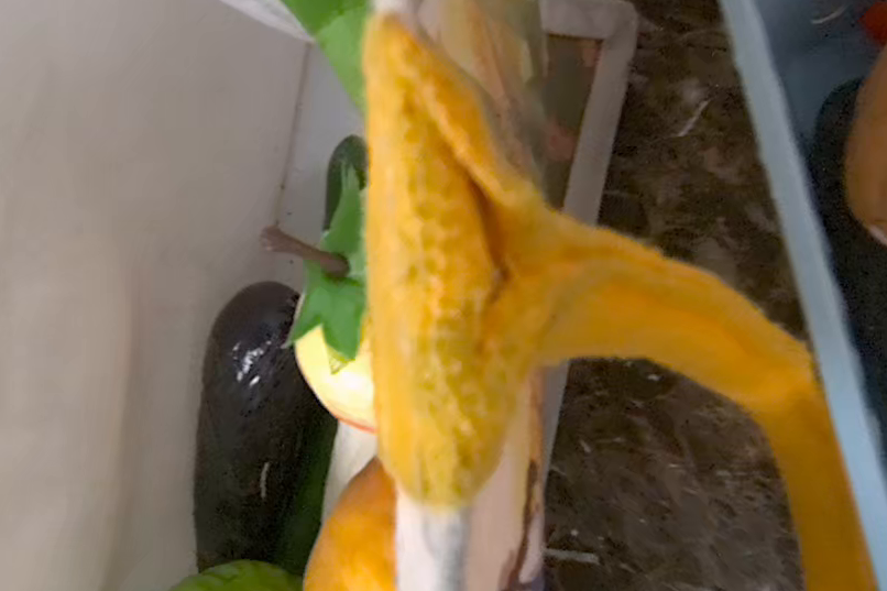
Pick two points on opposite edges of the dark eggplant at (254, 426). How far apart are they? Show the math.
True span ≈ 3.7 cm
Endpoints: (198, 421), (305, 432)
Span in pixels = √((305 - 198)² + (432 - 421)²) = 108 px
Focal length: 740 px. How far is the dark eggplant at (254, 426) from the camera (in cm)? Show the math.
Depth = focal length · true span / span in pixels = 740 · 3.7 / 108 = 25.4 cm
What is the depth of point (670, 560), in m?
0.24
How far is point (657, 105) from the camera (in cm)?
25.0
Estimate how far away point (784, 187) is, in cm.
15.4
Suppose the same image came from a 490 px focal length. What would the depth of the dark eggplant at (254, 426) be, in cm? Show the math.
Depth = focal length · true span / span in pixels = 490 · 3.7 / 108 = 16.8 cm
